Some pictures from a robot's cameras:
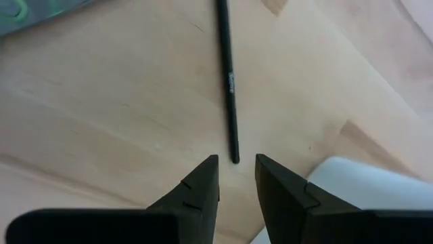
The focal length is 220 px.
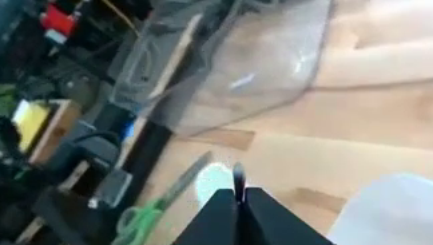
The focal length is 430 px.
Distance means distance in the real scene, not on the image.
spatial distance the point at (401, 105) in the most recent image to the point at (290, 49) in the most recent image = 17.7 centimetres
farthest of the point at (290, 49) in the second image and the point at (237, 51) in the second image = The point at (237, 51) in the second image
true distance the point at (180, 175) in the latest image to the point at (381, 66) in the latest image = 26.6 centimetres
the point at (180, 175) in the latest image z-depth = 52.1 centimetres
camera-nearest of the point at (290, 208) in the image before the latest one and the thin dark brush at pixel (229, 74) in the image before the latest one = The point at (290, 208) in the image before the latest one
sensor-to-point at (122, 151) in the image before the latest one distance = 12.3 centimetres
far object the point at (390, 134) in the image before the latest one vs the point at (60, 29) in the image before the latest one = The point at (390, 134) in the image before the latest one
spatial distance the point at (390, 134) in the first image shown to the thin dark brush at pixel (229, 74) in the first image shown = 16.3 centimetres
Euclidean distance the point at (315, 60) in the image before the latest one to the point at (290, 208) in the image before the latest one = 11.7 centimetres
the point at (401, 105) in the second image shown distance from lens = 31.4 centimetres
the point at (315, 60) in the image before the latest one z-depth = 15.0 centimetres
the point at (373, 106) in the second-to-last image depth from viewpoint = 17.9 centimetres
